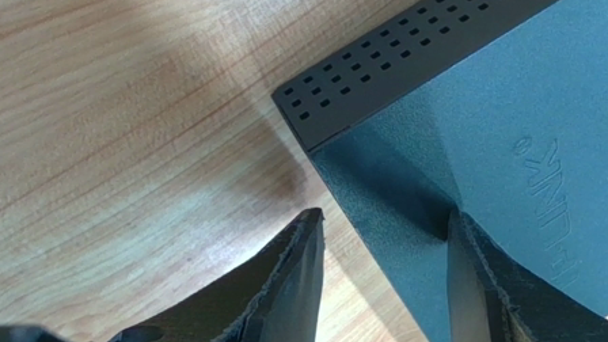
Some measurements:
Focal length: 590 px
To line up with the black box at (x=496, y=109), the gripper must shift right.
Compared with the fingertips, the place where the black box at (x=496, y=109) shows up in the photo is higher.
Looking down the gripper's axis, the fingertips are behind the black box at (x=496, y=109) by 1 centimetre.
